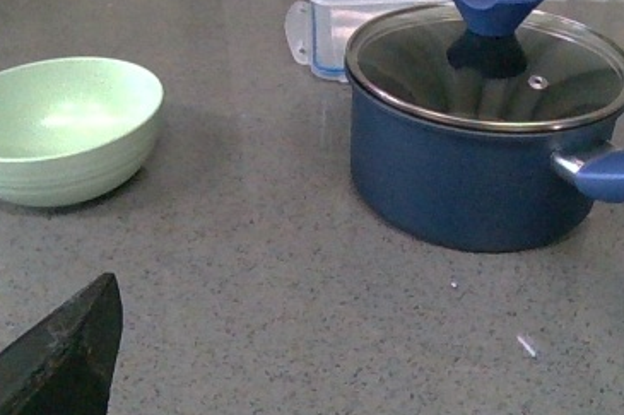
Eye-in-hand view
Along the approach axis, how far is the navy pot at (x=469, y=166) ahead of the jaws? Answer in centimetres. Approx. 22.9 cm.
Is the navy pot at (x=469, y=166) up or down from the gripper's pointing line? Down.
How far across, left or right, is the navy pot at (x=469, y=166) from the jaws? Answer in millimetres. 64 mm to the right.
